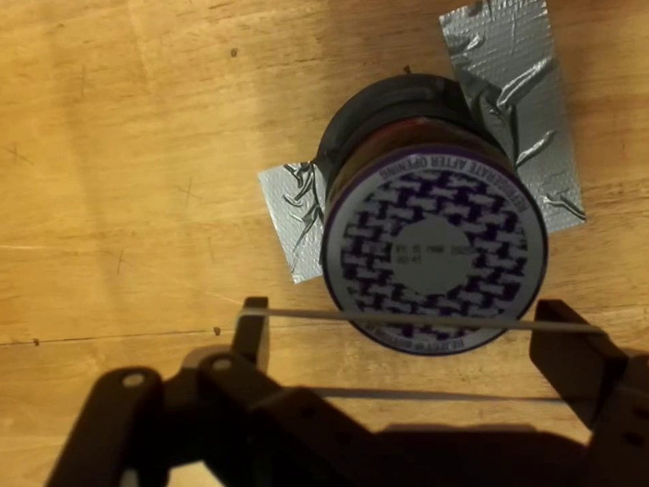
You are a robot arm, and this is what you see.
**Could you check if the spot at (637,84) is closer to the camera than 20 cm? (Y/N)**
N

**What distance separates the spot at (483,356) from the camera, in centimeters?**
30.6 cm

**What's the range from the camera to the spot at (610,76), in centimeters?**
24.7 cm

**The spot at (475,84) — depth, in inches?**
10.0 in

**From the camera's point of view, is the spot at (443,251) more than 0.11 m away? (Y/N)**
Y

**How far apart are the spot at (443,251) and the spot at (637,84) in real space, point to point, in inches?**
6.6 in

